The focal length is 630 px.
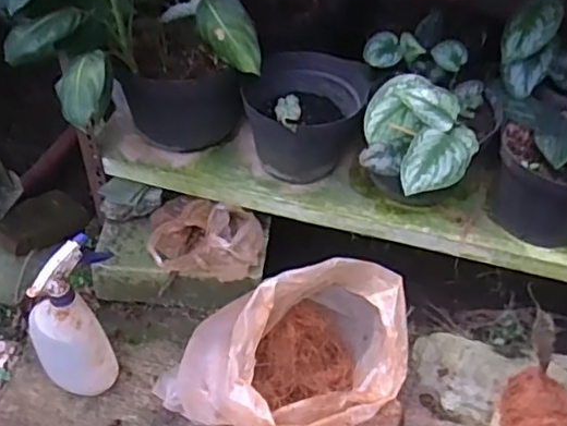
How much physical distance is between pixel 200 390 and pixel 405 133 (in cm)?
38.5

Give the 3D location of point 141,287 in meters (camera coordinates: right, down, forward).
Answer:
(-0.218, 0.114, 0.951)

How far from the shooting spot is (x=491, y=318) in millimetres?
1101

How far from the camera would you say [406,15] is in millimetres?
990

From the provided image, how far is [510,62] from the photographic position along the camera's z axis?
88.1 centimetres

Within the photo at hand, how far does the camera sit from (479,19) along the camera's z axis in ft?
3.297

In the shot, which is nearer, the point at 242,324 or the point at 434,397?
the point at 242,324

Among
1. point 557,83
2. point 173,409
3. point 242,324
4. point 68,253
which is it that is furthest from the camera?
point 557,83

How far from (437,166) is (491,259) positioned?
26.7 centimetres

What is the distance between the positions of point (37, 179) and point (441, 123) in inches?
33.54

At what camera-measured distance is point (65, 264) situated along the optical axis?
2.381ft

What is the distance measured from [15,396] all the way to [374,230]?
57.1 cm

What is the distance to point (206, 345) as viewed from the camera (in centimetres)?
73.6

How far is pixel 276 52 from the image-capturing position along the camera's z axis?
3.255ft

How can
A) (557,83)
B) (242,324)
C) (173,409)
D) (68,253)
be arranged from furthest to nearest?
(557,83), (173,409), (68,253), (242,324)

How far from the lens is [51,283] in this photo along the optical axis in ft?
2.368

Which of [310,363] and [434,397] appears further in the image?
[434,397]

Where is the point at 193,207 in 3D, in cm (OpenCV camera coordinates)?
(-13.9, -0.7, 96.9)

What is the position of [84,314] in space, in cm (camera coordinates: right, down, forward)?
(-25.0, 12.7, 76.9)

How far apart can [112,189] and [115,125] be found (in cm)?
12.8

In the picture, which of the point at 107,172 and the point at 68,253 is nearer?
the point at 68,253

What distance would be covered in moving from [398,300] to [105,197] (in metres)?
0.530

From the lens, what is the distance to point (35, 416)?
32.90 inches
